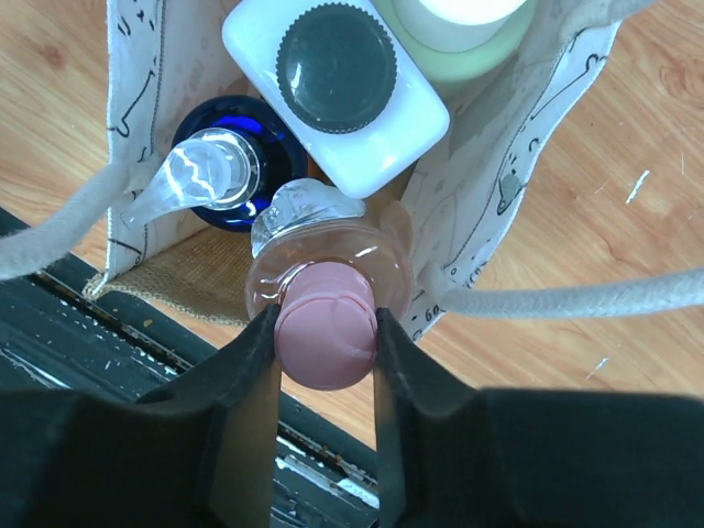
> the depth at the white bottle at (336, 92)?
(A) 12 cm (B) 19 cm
(A)
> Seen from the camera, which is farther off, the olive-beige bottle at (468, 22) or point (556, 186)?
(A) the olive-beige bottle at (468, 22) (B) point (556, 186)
(B)
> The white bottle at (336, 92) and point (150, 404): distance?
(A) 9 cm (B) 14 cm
(A)
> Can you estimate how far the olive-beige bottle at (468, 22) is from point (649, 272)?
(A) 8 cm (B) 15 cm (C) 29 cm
(C)
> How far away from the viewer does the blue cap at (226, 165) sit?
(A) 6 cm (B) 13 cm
(B)
